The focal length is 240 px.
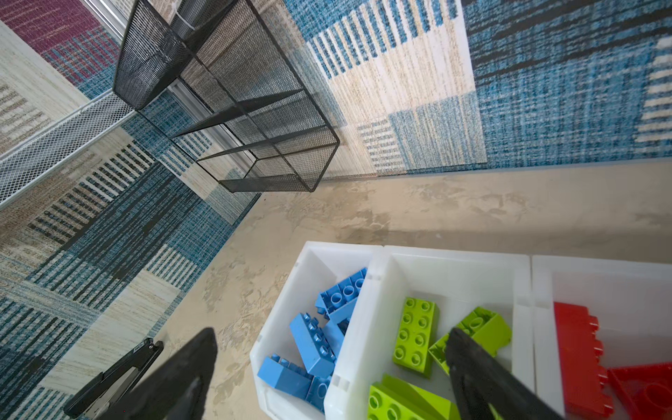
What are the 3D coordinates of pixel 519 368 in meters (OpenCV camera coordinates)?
(0.113, 0.091, 0.142)

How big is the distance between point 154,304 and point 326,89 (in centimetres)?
64.2

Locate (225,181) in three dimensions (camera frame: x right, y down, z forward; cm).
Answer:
(-26.1, -5.9, 58.0)

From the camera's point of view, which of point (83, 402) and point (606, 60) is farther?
point (83, 402)

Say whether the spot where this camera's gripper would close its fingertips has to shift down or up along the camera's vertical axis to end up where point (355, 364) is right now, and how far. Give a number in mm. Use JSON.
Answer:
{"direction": "down", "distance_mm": 70}

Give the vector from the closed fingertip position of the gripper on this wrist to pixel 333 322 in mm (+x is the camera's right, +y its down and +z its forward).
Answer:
(2, 76, 184)

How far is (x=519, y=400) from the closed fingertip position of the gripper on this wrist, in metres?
0.060

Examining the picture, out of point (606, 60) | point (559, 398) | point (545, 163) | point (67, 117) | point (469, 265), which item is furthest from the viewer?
point (67, 117)

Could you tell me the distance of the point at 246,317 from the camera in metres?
0.419

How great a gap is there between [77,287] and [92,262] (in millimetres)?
53

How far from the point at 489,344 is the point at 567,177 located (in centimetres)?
21.7

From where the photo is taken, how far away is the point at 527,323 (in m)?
0.152

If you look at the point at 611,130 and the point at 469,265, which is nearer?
the point at 469,265

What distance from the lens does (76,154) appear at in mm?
459

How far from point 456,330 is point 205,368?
0.093 m

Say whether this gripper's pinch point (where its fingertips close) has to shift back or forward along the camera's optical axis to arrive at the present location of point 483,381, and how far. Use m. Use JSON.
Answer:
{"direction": "back", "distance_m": 0.022}

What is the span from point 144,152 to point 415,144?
63.0 cm

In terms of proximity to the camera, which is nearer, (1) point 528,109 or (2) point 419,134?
(1) point 528,109

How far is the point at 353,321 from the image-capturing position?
21.8 centimetres

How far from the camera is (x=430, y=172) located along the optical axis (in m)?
0.423

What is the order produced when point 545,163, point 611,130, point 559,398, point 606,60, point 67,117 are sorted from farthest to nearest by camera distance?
point 67,117
point 545,163
point 611,130
point 606,60
point 559,398

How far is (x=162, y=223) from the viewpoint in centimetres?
61.1

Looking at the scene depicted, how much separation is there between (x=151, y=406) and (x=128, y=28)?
391 millimetres

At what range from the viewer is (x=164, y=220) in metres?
0.614

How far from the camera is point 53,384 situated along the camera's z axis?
48.4cm

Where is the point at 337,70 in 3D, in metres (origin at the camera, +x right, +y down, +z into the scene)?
(0.009, -0.206, 0.380)

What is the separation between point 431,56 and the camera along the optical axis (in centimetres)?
30.2
